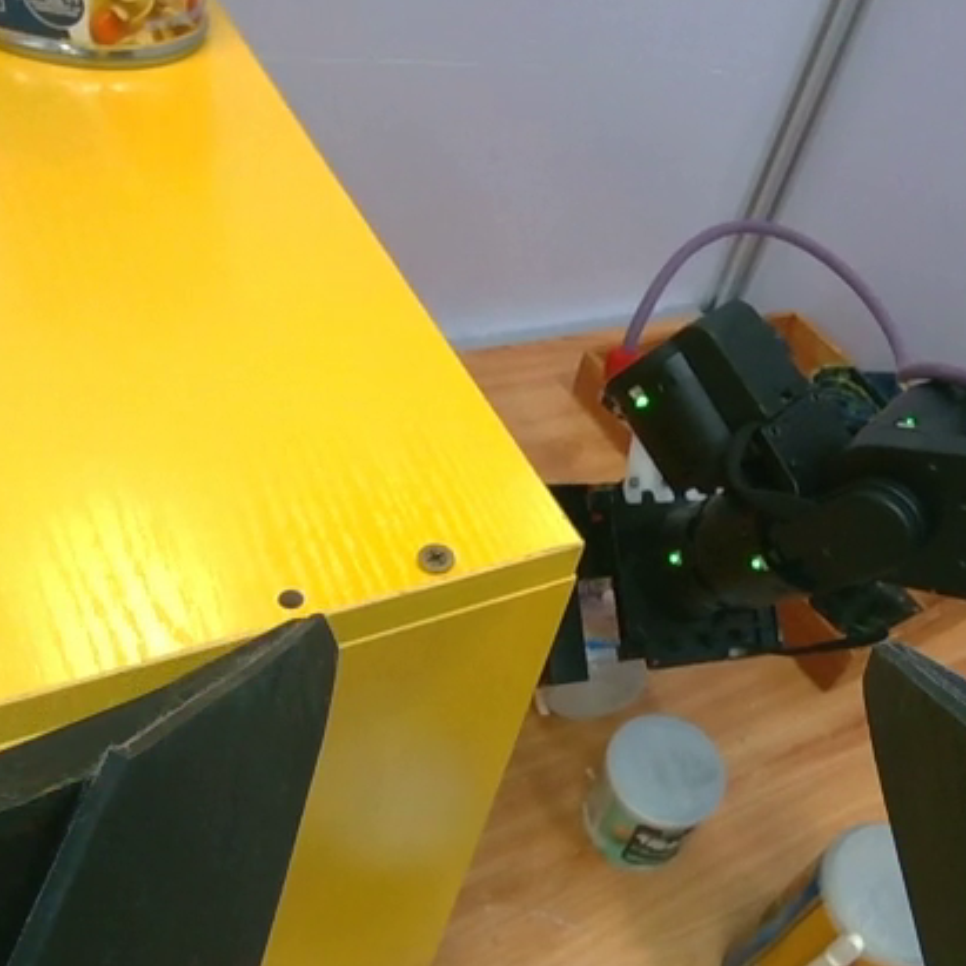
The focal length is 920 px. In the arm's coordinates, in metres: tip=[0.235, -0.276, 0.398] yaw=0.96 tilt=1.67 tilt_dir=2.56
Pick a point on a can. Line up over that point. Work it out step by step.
Can: at (99, 17)
Going straight down, the gripper lands at: (547, 775)
Gap right in the image ≈ -0.171 m
Gap up in the image ≈ 0.231 m
Image right, in the arm's axes = (cos(yaw), sin(yaw)) = (cos(0.96), sin(0.96)) = (0.574, 0.819)
Image up, in the arm's axes = (-sin(yaw), cos(yaw)) = (-0.819, 0.574)
Move = gap right × image right + gap up × image up = -0.171 × (0.574, 0.819) + 0.231 × (-0.819, 0.574) = (-0.287, -0.007) m
New position = tip + move = (0.235, -0.276) + (-0.287, -0.007) = (-0.052, -0.283) m
Distance to move = √((-0.287)² + (-0.007)²) = 0.287 m
Lined up to begin with (within 0.02 m)? 0.287 ≥ 0.02, so no
